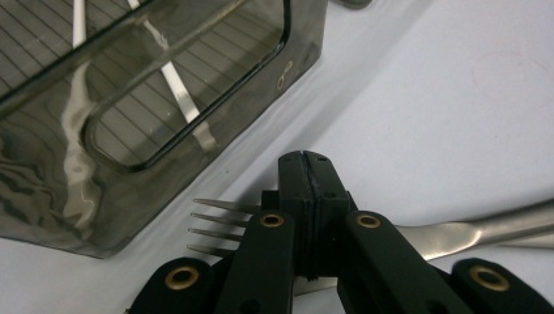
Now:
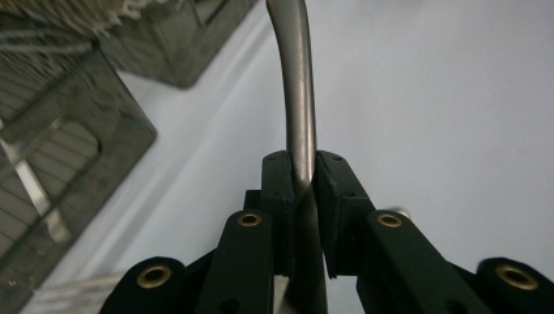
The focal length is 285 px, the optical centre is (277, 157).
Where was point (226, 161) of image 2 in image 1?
[411, 102]
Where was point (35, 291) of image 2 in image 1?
[174, 199]
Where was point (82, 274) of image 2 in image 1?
[226, 195]
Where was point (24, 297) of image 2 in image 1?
[163, 203]
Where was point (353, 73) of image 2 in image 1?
out of view
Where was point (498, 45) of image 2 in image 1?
out of view
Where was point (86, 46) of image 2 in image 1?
out of view
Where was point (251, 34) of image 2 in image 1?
out of view
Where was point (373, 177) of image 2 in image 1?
out of view
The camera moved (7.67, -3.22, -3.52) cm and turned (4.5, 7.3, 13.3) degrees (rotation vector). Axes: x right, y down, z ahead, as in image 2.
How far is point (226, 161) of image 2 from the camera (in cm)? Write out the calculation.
Same point in image 1: (411, 102)
Lens distortion: small
Without the rotation = (411, 102) rotated by (-4.5, -7.3, -13.3) degrees = (355, 103)
Disparity in x = 355 - 226 = 129 px
Pixels from centre = 355 - 277 = 78 px
Depth = (focal length · move right - pixels from centre · move ahead) / disparity = (285 · 7.67 - 78 · (-3.52)) / 129 = (2185.95 - (-274.56)) / 129 = 2460.51 / 129 = 19.1 cm
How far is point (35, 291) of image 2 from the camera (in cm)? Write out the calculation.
Same point in image 1: (174, 199)
Lens distortion: small
Without the rotation = (174, 199) rotated by (-4.5, -7.3, -13.3) degrees = (145, 254)
Disparity in x = 145 - 35 = 110 px
Pixels from centre = 145 - 277 = -132 px
Depth = (focal length · move right - pixels from centre · move ahead) / disparity = (285 · 7.67 - (-132) · (-3.52)) / 110 = (2185.95 - 464.64) / 110 = 1721.31 / 110 = 15.6 cm
